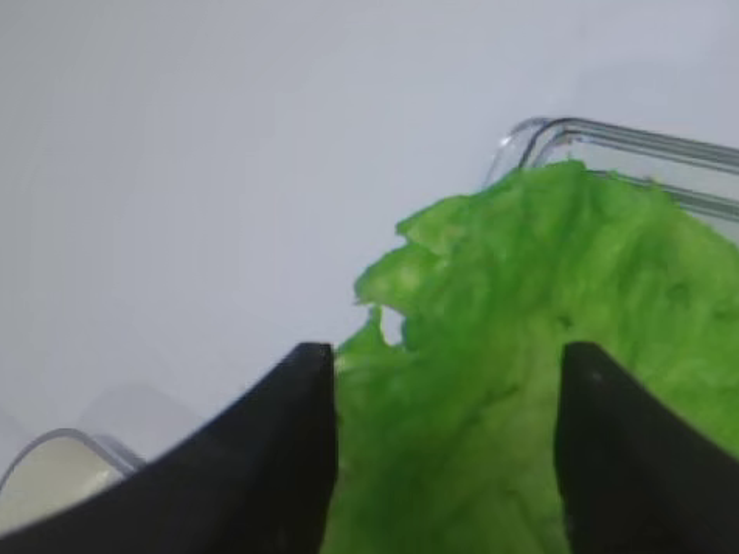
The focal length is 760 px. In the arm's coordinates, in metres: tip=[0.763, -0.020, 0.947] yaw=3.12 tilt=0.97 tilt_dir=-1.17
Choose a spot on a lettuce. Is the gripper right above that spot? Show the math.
Lettuce: pixel (446, 545)
Spot straight below the gripper: (552, 450)
Offset right in the image ≈ -0.018 m
Offset up in the image ≈ -0.018 m
Image right, in the arm's axes = (cos(yaw), sin(yaw)) = (cos(3.12), sin(3.12)) = (-1.000, 0.022)
Image up, in the arm's axes = (-sin(yaw), cos(yaw)) = (-0.022, -1.000)
Move = offset right · image right + offset up · image up = -0.018 · (-1.000, 0.022) + (-0.018) · (-0.022, -1.000) = (0.018, 0.018) m
New position = tip + move = (0.763, -0.020) + (0.018, 0.018) = (0.781, -0.002) m
Length of the move = √(0.018² + 0.018²) = 0.025 m
Lined up (within 0.02 m)? 0.025 ≥ 0.02, so no
